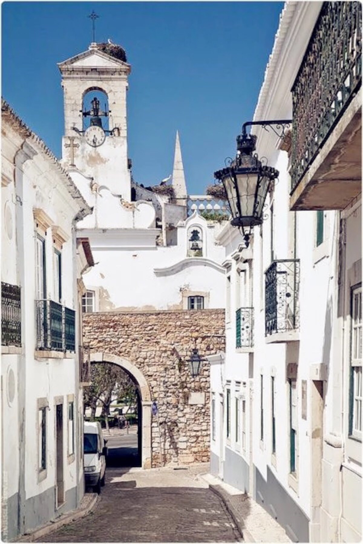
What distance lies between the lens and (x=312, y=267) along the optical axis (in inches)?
357

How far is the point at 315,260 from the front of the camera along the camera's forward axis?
8.78 meters

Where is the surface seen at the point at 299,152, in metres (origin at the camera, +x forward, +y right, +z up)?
(6.83, 0.95, 0.97)

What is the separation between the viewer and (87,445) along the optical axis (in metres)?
19.4

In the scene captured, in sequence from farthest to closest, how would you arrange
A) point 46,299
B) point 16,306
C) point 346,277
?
1. point 46,299
2. point 16,306
3. point 346,277

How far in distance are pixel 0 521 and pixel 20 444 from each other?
2025 mm

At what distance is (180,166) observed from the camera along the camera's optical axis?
55406mm

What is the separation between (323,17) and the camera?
5926 mm

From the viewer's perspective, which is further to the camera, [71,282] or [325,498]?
[71,282]

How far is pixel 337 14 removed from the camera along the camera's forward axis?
551 centimetres

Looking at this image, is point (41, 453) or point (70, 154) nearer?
point (41, 453)

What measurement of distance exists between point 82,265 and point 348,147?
41.2ft

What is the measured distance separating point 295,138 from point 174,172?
48469 mm

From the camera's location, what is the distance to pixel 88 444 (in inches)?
767

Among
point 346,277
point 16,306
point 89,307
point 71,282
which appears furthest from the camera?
point 89,307

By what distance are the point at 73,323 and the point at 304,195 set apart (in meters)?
7.56

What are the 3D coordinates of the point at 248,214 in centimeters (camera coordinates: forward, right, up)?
(764, 61, 52)

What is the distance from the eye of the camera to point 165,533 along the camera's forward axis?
468 inches

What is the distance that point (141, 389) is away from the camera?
83.5 feet

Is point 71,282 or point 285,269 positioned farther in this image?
point 71,282

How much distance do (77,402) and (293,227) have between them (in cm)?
699

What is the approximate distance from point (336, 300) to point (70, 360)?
26.1 ft

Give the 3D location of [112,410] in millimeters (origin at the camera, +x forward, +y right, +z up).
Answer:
(52219, -4303, -8577)
